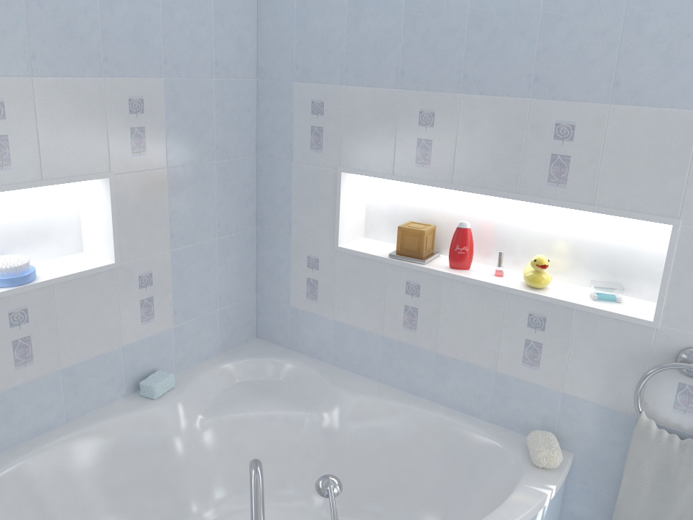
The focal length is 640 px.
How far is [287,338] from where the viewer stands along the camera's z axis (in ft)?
9.85

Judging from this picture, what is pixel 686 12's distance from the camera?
1.80 meters

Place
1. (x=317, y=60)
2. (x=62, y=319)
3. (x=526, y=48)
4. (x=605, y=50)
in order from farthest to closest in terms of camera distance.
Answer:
(x=317, y=60), (x=62, y=319), (x=526, y=48), (x=605, y=50)

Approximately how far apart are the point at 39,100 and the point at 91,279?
640mm

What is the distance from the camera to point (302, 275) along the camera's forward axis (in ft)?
9.39

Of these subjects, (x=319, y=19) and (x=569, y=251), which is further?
(x=319, y=19)

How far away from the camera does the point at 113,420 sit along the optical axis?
93.7 inches

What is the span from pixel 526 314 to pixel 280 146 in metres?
1.26

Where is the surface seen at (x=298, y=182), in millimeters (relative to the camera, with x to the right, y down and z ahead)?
(-208, -337, 2759)

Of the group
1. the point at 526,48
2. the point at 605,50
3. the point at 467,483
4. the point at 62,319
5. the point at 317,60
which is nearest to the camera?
the point at 605,50

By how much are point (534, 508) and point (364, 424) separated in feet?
2.56

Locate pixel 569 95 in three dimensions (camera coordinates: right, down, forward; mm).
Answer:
(710, -526, 2033)

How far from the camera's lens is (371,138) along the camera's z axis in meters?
2.50

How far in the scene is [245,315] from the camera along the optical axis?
3.02m

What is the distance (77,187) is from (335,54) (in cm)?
111

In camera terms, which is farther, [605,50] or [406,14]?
[406,14]

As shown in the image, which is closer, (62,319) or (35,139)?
(35,139)

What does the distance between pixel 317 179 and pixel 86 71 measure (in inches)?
38.6

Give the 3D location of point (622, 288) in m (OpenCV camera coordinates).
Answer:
(0.94, 0.10, 2.17)

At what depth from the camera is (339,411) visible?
8.56 ft

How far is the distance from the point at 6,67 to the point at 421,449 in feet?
6.42

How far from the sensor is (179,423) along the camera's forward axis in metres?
2.49

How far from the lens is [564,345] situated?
2.22 m
